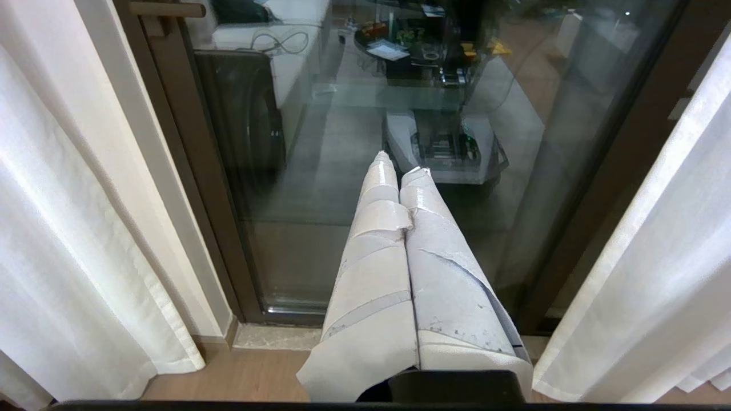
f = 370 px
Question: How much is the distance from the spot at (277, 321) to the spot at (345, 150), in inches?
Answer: 30.6 in

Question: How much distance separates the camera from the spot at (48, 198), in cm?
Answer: 64.0 cm

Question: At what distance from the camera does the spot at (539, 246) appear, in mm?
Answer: 982 mm

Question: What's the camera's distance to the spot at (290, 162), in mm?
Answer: 849 mm

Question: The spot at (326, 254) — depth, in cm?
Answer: 107.3 cm

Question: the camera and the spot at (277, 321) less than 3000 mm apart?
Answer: yes

